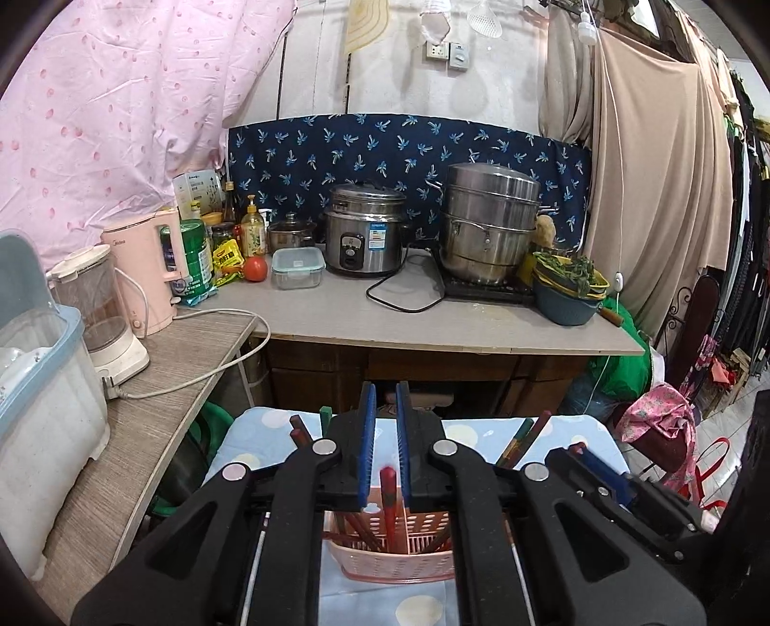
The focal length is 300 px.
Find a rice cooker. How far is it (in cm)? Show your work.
Pixel: (365, 229)
Edge pixels: (359, 275), (366, 185)
Apparent size = √((366 − 359)² + (275 − 185)²) = 90 px
Real size ≈ 26.5 cm
Distance = focal length × real size ÷ apparent size = 300 × 26.5 ÷ 90 = 88.3 cm
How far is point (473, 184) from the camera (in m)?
0.690
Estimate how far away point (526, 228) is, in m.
0.731
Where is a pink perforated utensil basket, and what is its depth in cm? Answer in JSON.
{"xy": [392, 559], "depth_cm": 17.1}
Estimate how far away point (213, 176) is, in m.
0.925
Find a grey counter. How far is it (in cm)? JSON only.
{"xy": [433, 318], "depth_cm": 71.0}
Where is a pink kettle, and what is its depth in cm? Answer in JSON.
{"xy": [145, 270], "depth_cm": 44.9}
